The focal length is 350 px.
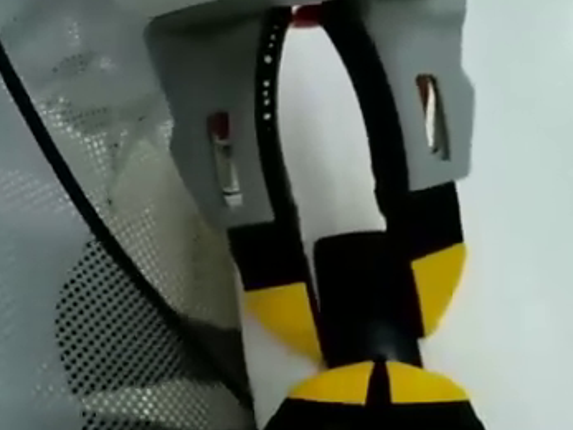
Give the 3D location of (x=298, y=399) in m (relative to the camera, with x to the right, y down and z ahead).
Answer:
(0.001, 0.047, 0.081)

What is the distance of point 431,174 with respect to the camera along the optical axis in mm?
92

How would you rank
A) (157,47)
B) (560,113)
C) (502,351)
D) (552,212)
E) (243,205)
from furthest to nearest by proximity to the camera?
(560,113)
(552,212)
(502,351)
(243,205)
(157,47)

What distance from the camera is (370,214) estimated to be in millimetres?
166

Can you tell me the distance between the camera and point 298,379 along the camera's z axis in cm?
13.6

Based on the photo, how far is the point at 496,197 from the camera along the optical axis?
0.156m

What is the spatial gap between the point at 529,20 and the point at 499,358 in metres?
0.297

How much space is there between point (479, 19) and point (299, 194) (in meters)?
0.229

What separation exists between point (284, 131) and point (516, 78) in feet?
0.548

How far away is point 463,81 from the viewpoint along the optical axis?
8.1 centimetres

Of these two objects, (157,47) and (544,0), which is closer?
(157,47)

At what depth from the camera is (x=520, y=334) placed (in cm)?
12.2

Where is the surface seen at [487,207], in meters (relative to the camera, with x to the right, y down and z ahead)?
(0.100, -0.003, 0.154)

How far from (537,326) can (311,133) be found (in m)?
0.158

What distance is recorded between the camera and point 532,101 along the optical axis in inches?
7.13

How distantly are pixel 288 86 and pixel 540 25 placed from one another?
0.243 meters

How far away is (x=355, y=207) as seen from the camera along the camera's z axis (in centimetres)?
16.9

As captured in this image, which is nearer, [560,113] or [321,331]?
[321,331]

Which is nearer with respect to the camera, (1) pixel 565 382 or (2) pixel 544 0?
(1) pixel 565 382

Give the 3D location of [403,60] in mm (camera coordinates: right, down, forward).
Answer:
(28, -39, 78)

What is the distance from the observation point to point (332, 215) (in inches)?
6.69

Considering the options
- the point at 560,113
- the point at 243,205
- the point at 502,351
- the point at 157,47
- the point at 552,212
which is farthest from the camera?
the point at 560,113

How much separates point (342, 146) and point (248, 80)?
11.5cm
